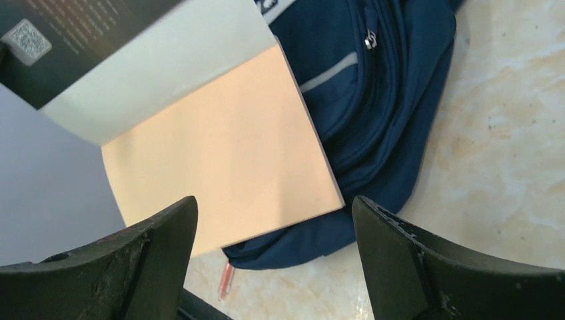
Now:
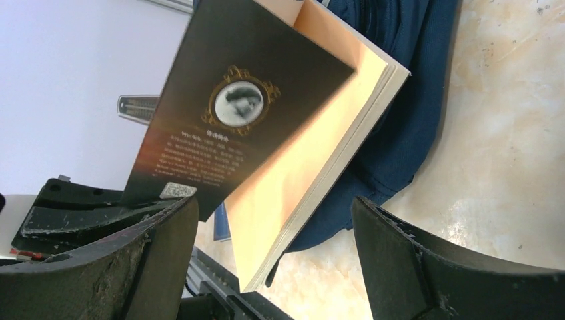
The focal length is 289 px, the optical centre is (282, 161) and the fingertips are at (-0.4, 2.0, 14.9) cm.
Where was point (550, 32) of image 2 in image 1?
[495, 143]
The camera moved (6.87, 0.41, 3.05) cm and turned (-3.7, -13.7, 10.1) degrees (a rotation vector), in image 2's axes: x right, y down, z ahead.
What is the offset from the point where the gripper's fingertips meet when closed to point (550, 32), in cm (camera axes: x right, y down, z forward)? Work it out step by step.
Match in image 1: (495, 143)
Lens distortion: small
Without the rotation = (495, 143) rotated by (3.7, 13.7, -10.1) degrees = (620, 63)
Disparity in x = 620 − 550 = 70 px
Pixels from centre = 620 − 282 = 338 px
Depth = (focal length × move right − pixels from centre × move ahead) ÷ disparity = (289 × 6.87 − 338 × 3.05) ÷ 70 = (1985.43 − 1030.9) ÷ 70 = 954.53 ÷ 70 = 13.6 cm
Right of the camera = (x − centre x) × depth ÷ focal length = (550 − 282) × 13.6 ÷ 289 = 12.6 cm
Down from the camera = (y − centre y) × depth ÷ focal length = (32 − 161) × 13.6 ÷ 289 = -6.1 cm
Offset = (right, down, depth) − fingertips = (12.6, -6.1, 13.6) − (-0.4, 2.0, 14.9) = (13.0, -8.1, -1.3) cm
Between the fingers? no
